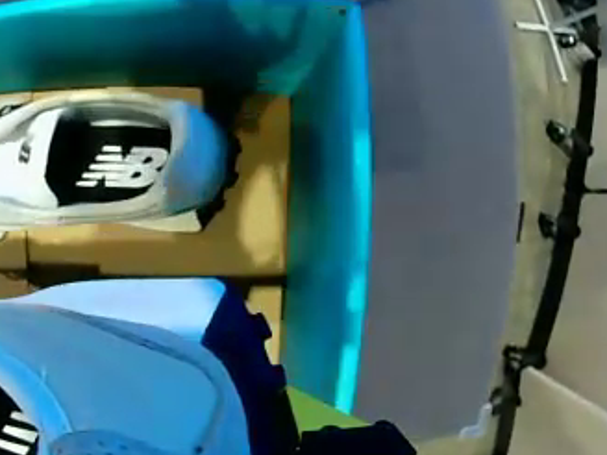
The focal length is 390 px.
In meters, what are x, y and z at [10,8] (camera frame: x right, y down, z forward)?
(-0.135, -0.110, 0.127)

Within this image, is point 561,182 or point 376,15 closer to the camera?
point 376,15

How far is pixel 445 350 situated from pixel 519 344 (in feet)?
4.205

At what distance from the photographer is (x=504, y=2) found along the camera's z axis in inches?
48.44

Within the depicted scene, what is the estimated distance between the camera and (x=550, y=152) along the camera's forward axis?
1.318 meters

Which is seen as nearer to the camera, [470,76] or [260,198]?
[260,198]

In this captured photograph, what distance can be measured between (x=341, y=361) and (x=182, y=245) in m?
0.162

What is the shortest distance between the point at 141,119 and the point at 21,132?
0.076 m

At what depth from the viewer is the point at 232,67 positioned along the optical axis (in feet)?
0.787

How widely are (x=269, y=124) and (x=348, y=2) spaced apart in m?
0.143

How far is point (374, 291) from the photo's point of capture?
0.329 metres

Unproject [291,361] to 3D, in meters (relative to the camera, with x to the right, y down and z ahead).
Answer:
(-0.007, 0.095, 0.267)

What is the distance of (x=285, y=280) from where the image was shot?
303 millimetres

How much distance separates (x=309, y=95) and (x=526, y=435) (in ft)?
5.077

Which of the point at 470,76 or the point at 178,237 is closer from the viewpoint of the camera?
the point at 178,237

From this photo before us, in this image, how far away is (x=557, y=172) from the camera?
52.49 inches

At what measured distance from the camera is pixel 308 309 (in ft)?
0.773

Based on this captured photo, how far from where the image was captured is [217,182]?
0.203m

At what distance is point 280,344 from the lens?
0.998 feet

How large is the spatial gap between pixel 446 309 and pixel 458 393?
98 millimetres

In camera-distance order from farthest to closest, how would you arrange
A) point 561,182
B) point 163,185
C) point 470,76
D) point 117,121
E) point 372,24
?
point 561,182
point 470,76
point 372,24
point 117,121
point 163,185

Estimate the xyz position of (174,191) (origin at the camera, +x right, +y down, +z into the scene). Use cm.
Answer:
(-5.9, -1.7, 17.3)

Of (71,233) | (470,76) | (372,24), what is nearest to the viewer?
(71,233)
